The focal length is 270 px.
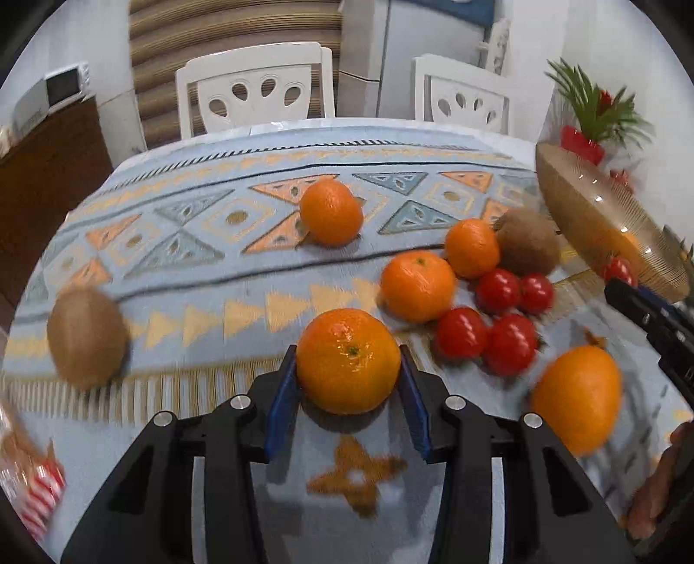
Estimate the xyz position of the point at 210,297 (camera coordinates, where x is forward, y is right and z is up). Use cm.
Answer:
(14.9, -8.4, -0.7)

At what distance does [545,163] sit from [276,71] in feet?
1.879

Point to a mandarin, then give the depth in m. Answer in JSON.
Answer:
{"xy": [348, 361], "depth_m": 0.092}

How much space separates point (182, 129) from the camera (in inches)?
17.44

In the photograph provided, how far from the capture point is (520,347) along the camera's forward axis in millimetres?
111

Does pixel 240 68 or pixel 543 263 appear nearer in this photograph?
pixel 543 263

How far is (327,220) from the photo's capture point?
0.162 meters

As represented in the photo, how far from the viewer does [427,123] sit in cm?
47.0

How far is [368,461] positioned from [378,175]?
243 mm

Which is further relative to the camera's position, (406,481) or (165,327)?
(165,327)

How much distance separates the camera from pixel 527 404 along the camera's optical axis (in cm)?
11.6

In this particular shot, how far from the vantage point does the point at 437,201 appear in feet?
0.769

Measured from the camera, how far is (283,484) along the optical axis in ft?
0.296

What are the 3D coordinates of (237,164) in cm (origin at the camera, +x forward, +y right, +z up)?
(25.3, -12.0, 13.2)

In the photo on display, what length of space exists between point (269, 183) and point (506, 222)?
20.3 cm

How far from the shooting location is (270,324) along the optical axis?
0.464ft

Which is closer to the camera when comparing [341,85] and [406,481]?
[406,481]

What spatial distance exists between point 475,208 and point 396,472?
0.771ft
